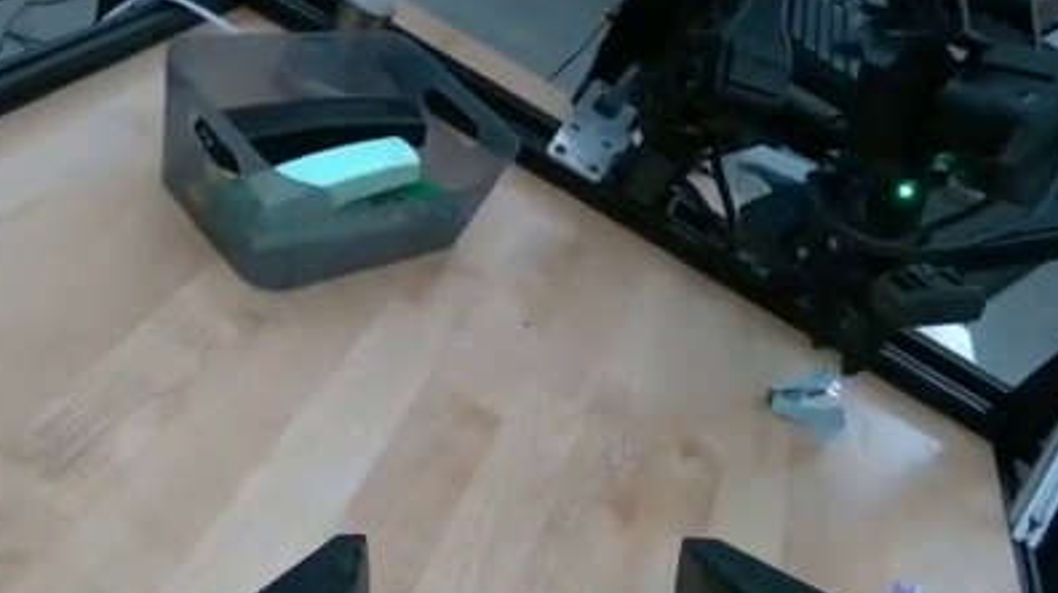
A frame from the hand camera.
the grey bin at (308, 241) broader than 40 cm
No.
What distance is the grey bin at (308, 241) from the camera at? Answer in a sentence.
The grey bin at (308, 241) is at a depth of 494 mm.
